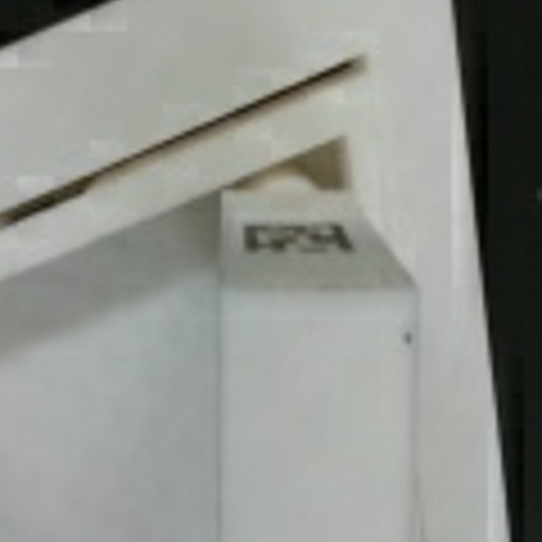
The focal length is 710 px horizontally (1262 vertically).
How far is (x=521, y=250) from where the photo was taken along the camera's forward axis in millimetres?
203

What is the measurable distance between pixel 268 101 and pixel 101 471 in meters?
0.079

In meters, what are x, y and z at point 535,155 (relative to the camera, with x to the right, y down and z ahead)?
(0.073, -0.018, 0.201)

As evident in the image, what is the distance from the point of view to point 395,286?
112mm

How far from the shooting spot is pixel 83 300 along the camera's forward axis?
0.197 metres

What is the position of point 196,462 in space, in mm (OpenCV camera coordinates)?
(-21, 31, 203)

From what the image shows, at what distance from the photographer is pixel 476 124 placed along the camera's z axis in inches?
7.83

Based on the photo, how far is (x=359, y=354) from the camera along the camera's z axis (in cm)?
11.1

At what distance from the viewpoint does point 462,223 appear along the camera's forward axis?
6.82 inches

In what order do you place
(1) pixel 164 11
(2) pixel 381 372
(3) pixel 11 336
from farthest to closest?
(3) pixel 11 336 → (1) pixel 164 11 → (2) pixel 381 372

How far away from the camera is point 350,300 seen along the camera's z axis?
0.111 m

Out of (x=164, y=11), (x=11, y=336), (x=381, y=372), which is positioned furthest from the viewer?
(x=11, y=336)

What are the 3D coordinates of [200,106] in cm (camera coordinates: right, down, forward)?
(-1.6, -2.2, 16.7)

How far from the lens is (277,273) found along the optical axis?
0.392 ft

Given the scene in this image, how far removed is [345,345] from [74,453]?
0.115m

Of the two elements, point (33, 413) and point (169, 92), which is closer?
point (169, 92)

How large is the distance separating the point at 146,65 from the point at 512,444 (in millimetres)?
121

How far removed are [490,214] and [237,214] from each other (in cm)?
8.4

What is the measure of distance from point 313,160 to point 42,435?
0.090 meters

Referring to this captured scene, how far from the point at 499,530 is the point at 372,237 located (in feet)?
0.222

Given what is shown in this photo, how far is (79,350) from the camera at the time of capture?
198 millimetres

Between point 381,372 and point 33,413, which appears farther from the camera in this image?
point 33,413

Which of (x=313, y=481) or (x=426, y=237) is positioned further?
(x=426, y=237)
